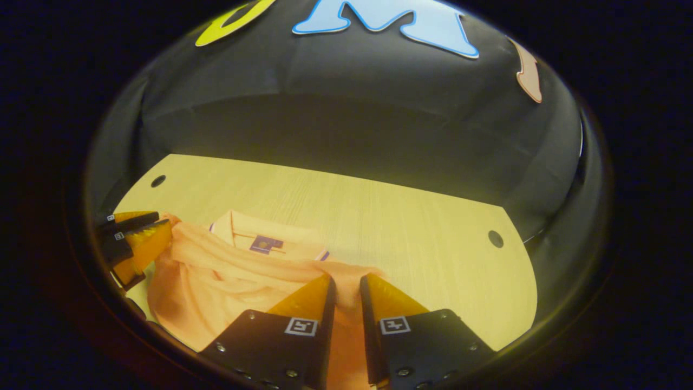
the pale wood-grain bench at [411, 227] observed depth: 266 millimetres
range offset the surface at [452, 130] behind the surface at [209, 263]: 125 millimetres
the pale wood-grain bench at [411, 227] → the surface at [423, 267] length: 80 millimetres
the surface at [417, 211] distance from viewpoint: 299 millimetres
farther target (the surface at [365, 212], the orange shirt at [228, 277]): the surface at [365, 212]
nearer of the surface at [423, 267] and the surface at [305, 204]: the surface at [423, 267]
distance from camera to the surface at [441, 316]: 59 millimetres
